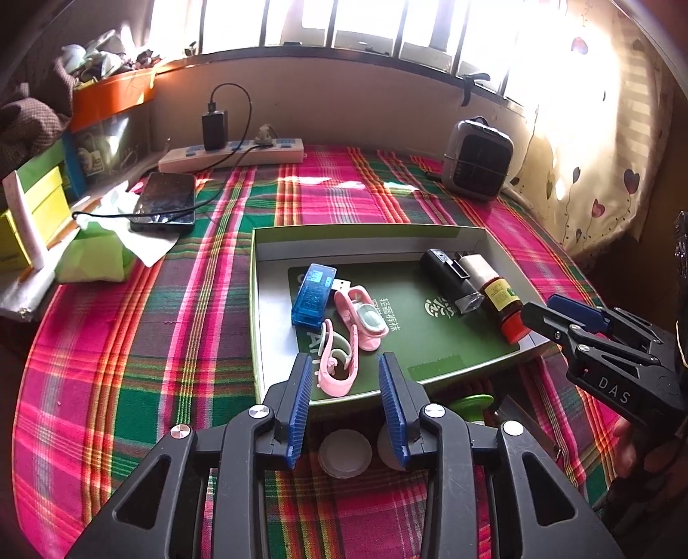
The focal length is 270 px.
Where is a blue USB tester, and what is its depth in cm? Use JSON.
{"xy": [311, 295], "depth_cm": 18.4}
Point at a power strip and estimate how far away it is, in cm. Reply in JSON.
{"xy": [278, 155], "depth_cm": 37.7}
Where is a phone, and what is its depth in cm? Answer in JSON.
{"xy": [165, 202], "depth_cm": 24.4}
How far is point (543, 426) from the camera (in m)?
0.15
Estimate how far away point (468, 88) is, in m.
0.41
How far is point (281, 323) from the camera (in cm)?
18.3
